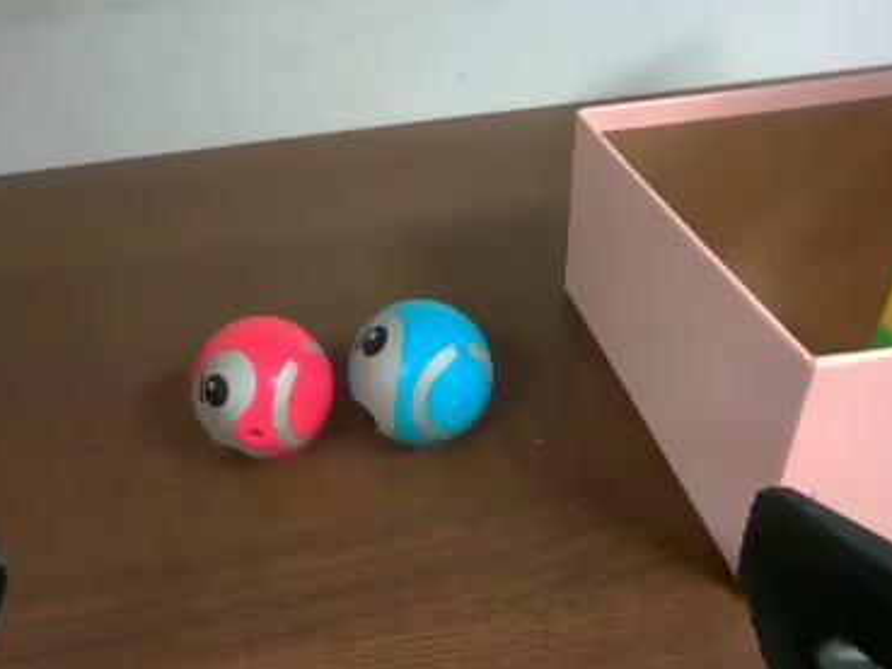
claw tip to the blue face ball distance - 207 millimeters
